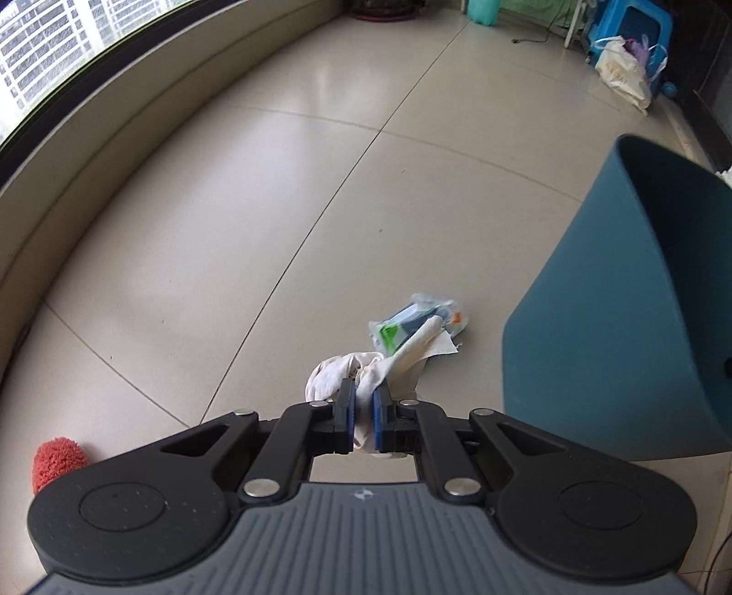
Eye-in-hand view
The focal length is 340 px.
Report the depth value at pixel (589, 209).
roughly 19.9 centimetres
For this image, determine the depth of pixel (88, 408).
roughly 35.8 centimetres
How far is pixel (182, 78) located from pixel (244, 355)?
roughly 63.2 centimetres
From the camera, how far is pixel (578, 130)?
roughly 61.4 centimetres
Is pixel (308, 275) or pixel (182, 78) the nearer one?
pixel (308, 275)
